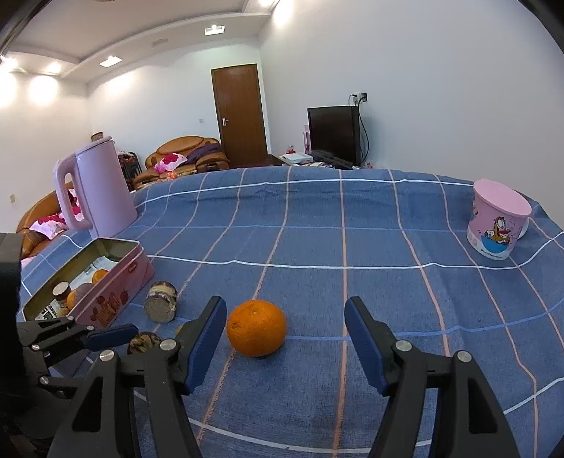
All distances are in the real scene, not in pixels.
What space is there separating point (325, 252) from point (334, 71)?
1.978 m

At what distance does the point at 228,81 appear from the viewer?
11.559 ft

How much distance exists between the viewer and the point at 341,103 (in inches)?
65.77

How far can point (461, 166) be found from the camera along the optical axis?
0.803 meters

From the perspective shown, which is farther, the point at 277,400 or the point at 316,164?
the point at 316,164

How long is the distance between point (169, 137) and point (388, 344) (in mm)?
4504

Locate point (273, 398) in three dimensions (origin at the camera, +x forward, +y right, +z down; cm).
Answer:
(12.3, -0.6, 11.7)

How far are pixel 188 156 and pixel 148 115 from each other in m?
1.446

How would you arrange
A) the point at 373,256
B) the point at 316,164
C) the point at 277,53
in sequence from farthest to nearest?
the point at 277,53 → the point at 316,164 → the point at 373,256

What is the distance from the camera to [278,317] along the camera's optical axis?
0.158 meters

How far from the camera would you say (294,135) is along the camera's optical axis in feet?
9.683

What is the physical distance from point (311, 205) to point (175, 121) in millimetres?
4253

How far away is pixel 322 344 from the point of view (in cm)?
15.9

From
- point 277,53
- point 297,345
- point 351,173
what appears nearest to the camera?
point 297,345

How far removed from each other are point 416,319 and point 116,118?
16.072ft

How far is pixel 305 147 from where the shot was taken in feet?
7.708

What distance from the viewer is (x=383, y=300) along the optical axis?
0.188 m

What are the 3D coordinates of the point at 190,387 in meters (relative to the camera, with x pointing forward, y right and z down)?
(0.054, -0.029, 0.050)

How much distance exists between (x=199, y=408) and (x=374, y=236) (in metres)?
0.282

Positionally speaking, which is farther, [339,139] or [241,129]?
[241,129]

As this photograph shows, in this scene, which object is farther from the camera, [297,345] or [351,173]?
[351,173]

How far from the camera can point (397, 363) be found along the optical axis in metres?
0.060

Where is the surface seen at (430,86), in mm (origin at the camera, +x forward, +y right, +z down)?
(800, 768, -761)
